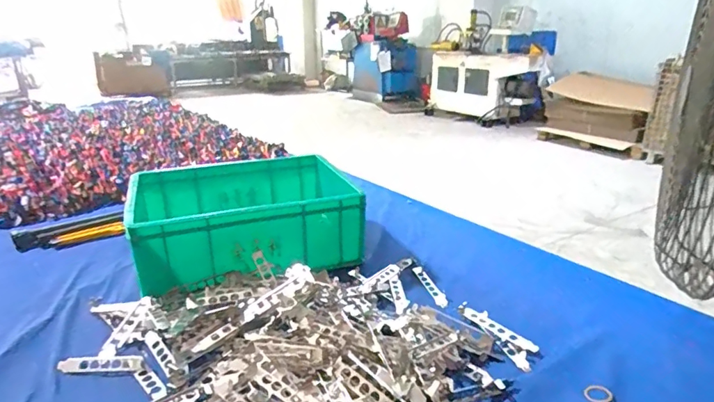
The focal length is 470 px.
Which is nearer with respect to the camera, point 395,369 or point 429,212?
point 395,369

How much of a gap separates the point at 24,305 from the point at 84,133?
4.784 ft

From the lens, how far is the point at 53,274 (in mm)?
889

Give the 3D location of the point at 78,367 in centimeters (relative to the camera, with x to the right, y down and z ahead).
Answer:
(-37.2, 22.3, 62.4)

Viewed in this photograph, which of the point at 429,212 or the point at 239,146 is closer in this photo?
the point at 429,212

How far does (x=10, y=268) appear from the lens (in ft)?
2.970

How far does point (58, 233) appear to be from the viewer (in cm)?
103.6

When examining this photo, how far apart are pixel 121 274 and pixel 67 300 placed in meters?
0.097

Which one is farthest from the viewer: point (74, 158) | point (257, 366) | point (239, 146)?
point (239, 146)

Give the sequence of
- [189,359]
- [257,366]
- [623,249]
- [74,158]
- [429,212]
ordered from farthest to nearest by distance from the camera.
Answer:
[623,249] > [74,158] > [429,212] > [189,359] > [257,366]

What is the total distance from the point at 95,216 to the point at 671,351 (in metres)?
1.165

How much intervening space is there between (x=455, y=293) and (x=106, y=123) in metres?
2.049

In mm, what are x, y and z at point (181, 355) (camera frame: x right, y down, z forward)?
(-239, 210, 636)

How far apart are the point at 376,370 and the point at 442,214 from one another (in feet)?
2.041

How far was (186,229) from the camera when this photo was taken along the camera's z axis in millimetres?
750

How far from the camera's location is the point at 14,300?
79.7 cm

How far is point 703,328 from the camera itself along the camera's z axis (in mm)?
693

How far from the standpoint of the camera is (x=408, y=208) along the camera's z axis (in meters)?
1.192

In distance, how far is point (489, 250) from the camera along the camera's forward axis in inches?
38.15

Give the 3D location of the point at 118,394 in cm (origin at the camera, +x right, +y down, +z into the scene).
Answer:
(-29.6, 24.0, 58.1)

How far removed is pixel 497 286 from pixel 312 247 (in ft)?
1.111

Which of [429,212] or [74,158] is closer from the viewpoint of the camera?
[429,212]

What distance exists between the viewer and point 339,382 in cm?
56.1
